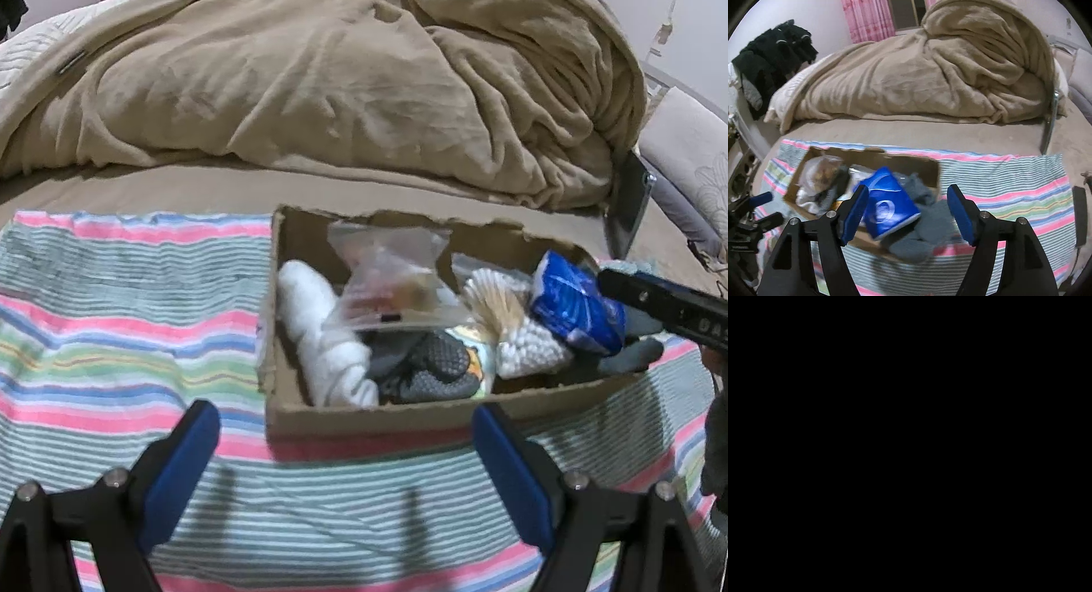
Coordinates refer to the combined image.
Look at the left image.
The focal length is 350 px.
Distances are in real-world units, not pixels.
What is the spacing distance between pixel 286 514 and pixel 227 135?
0.388 meters

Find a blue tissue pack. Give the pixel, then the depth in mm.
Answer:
(571, 309), 194 mm

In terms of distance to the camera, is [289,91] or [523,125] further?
[523,125]

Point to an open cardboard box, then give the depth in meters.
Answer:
(374,421), 0.152 meters

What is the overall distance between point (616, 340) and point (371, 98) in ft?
1.162

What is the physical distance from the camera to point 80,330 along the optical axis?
0.198 m

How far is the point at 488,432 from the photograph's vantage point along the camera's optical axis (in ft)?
0.344

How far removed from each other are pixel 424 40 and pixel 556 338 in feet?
1.454

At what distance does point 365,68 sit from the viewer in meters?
0.358

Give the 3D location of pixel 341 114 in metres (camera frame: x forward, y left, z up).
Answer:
(0.372, 0.023, 0.212)

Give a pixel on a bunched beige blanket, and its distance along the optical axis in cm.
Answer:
(316, 86), 34.8 cm

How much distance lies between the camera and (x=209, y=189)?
356 mm

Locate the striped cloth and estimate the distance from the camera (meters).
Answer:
(104, 344), 0.191 meters

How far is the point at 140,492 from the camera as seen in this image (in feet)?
0.201

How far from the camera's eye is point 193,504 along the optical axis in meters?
0.134

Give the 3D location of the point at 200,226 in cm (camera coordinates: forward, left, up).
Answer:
(25.7, 13.0, 5.7)

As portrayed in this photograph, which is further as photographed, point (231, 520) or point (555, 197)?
point (555, 197)

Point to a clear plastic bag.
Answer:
(391,281)

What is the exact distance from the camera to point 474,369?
0.192 meters

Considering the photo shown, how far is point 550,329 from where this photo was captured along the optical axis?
20.1 centimetres

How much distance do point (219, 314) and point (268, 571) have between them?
164mm

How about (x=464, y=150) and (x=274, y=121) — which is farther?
(x=464, y=150)
